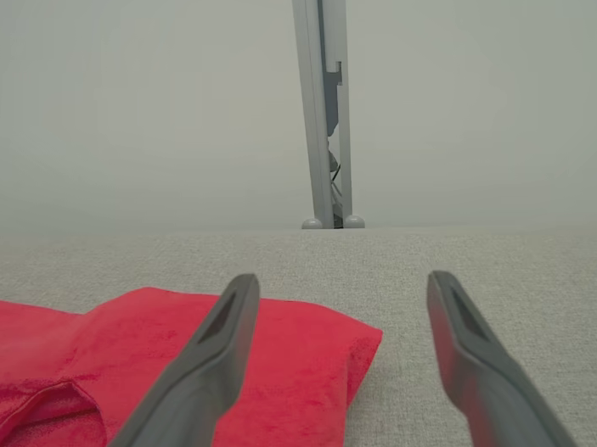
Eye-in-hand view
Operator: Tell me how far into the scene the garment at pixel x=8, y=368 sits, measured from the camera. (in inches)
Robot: 8.8 inches
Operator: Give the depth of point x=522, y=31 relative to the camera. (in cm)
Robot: 58.6 centimetres
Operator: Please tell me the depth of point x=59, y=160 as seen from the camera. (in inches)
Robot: 30.0 inches
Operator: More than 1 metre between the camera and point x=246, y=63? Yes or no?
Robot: no
